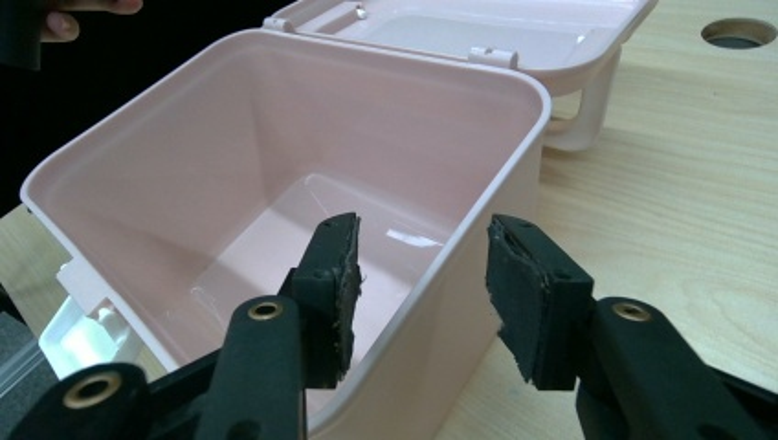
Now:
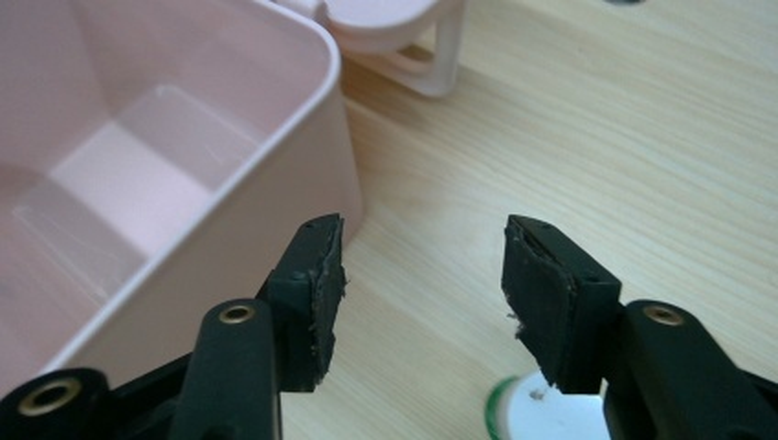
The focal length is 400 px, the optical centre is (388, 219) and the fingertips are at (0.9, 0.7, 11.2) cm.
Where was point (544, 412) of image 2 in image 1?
out of view
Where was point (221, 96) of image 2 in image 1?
[369, 174]
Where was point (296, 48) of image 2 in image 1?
[488, 103]
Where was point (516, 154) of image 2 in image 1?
[678, 197]
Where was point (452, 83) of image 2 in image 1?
[597, 136]
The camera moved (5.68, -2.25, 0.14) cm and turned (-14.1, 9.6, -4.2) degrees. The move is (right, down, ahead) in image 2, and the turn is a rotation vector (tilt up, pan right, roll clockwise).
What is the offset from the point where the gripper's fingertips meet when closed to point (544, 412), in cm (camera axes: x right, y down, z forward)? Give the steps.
Same point in image 1: out of view, so can't triangulate
Depth by eye ≈ 15.1 cm
Right of the camera = (x − centre x) × depth ÷ focal length = (544 − 388) × 15.1 ÷ 400 = 5.9 cm
Down from the camera = (y − centre y) × depth ÷ focal length = (412 − 219) × 15.1 ÷ 400 = 7.3 cm
Offset = (right, down, depth) − fingertips = (5.9, 7.3, 15.1) − (0.9, 0.7, 11.2) = (5.0, 6.6, 3.9) cm
Between the fingers? no
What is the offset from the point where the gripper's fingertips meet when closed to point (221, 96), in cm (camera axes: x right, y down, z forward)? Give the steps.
Same point in image 1: (369, 174)
Lens distortion: small
With the camera's turn undone = (369, 174) rotated by (14.1, -9.6, 4.2) degrees = (305, 63)
Parallax in x = 305 − 221 = 84 px
Pixels from centre = 305 − 388 = -83 px
Depth = (focal length × move right − pixels from centre × move ahead) ÷ parallax = (400 × 5.68 − (-83) × 0.14) ÷ 84 = (2272 − (-11.62)) ÷ 84 = 2283.62 ÷ 84 = 27.2 cm
Right of the camera = (x − centre x) × depth ÷ focal length = (221 − 388) × 27.2 ÷ 400 = -11.4 cm
Down from the camera = (y − centre y) × depth ÷ focal length = (96 − 219) × 27.2 ÷ 400 = -8.4 cm
Offset = (right, down, depth) − fingertips = (-11.4, -8.4, 27.2) − (0.9, 0.7, 11.2) = (-12.3, -9.1, 16.0) cm
Between the fingers? no
